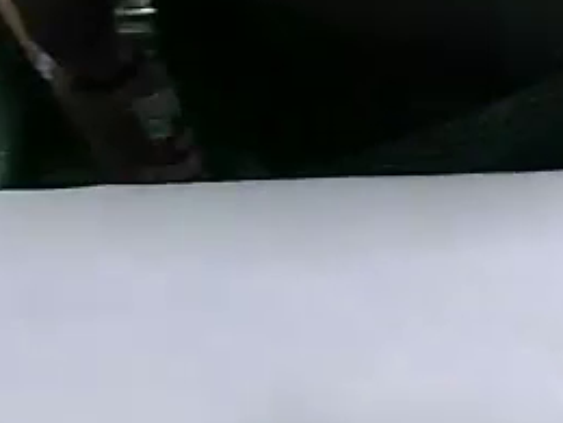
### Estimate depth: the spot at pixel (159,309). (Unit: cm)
Maybe 43.0 cm.

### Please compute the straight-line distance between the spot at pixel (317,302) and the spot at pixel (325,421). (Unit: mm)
~56 mm

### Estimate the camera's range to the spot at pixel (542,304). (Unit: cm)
41.2 cm.

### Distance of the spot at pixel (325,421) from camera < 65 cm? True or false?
True.

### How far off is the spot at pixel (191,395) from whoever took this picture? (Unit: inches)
The camera is 15.9 in from the spot at pixel (191,395).

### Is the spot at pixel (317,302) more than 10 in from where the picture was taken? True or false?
True.

